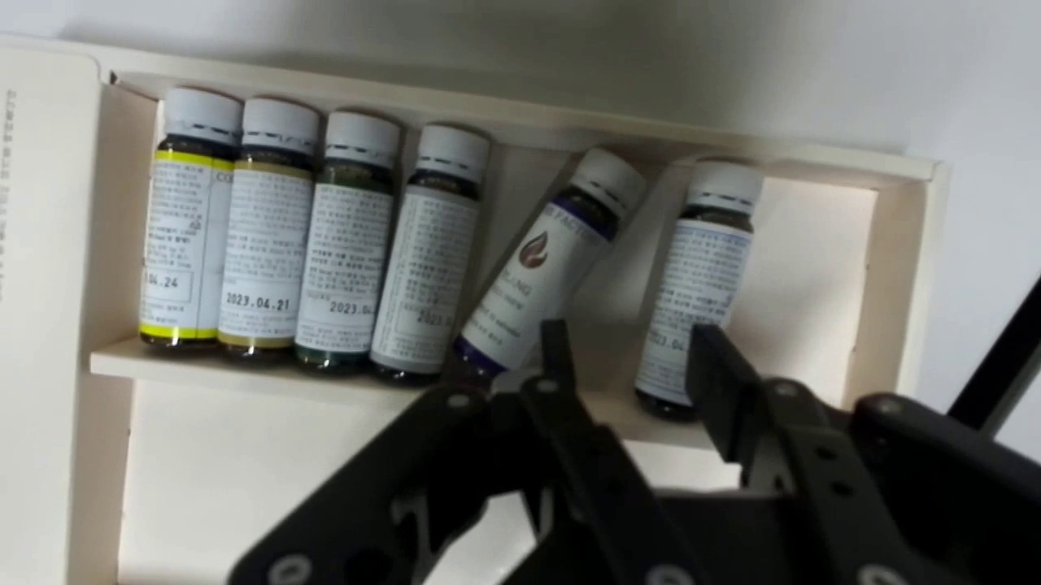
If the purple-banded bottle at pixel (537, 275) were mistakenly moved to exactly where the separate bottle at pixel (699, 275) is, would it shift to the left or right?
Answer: right
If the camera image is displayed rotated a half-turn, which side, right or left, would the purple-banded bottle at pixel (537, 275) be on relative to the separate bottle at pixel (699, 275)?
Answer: right
